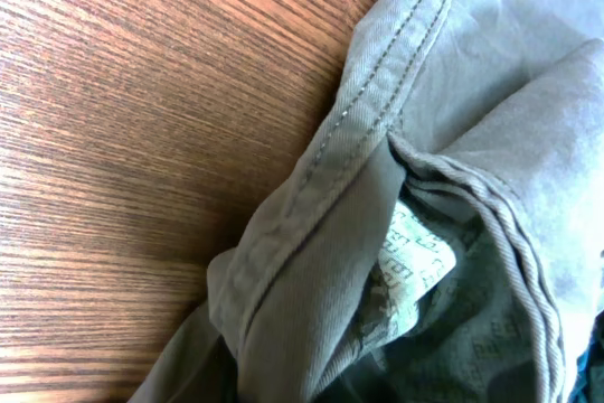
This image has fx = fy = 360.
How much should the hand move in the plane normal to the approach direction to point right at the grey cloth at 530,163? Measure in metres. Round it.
Move the gripper 0.10 m right and 0.03 m up.
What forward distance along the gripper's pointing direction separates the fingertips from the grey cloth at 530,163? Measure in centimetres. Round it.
5 cm.
